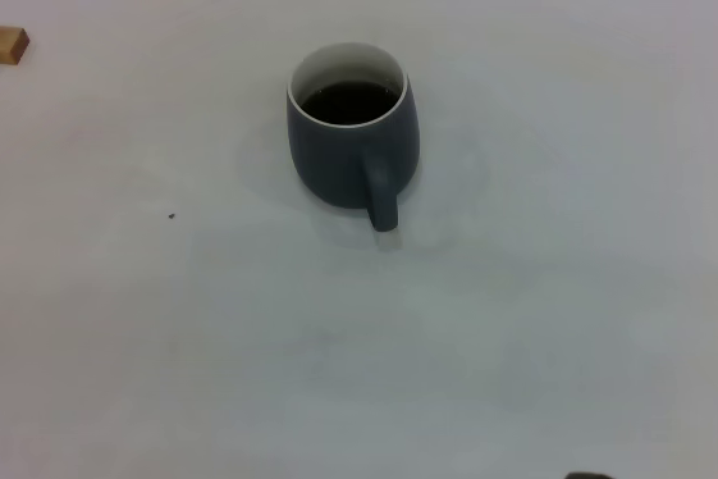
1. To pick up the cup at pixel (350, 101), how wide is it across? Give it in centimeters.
approximately 9.1 centimeters
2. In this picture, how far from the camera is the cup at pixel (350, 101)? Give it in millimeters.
approximately 570 millimeters
